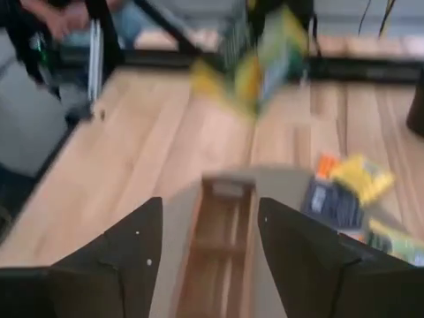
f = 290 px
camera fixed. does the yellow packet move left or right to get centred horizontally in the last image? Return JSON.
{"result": "left"}
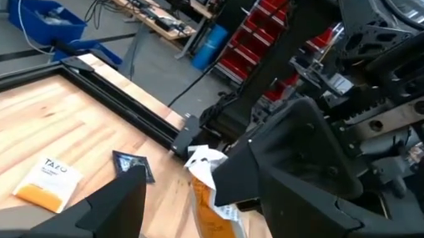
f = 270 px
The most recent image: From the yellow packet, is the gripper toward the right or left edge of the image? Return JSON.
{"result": "right"}
